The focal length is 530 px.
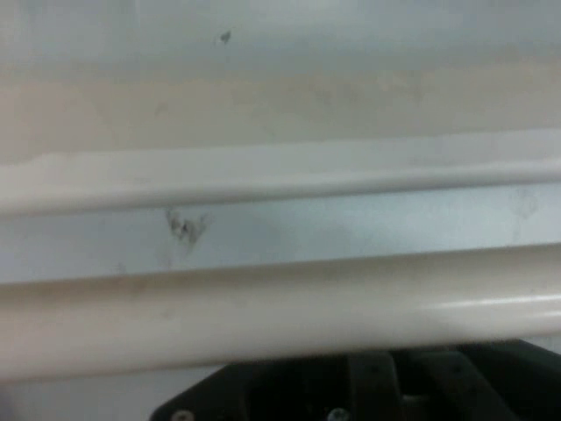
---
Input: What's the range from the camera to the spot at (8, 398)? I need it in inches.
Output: around 8.7in
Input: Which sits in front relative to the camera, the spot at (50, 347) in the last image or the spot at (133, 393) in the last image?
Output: the spot at (50, 347) in the last image
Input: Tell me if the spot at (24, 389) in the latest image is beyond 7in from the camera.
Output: yep
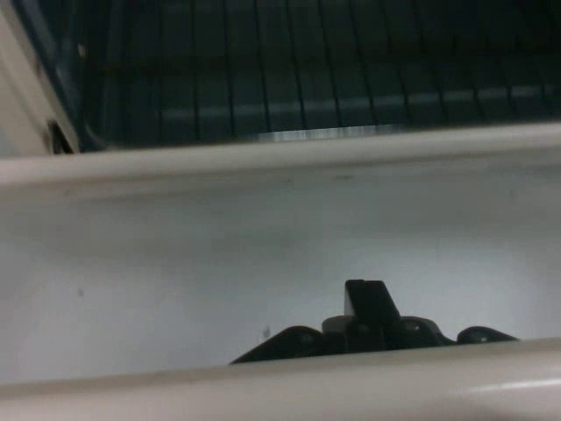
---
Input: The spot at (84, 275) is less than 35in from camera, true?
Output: yep
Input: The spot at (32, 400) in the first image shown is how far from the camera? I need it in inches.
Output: around 8.7in
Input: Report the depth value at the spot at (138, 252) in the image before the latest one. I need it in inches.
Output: around 9.6in
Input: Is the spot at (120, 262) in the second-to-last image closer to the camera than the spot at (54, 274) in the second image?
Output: yep
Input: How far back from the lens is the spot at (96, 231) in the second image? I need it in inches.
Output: around 15.1in
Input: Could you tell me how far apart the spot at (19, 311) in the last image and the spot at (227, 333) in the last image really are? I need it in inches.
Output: around 5.5in
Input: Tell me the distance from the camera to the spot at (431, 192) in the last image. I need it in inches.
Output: around 15.7in
